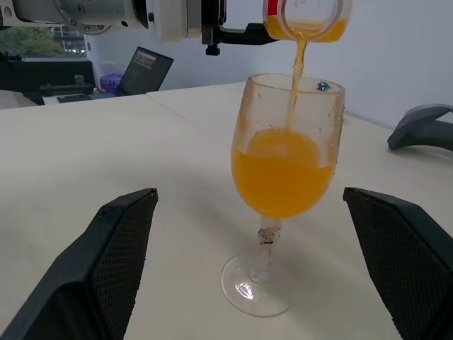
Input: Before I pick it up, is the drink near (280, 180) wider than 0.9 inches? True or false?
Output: true
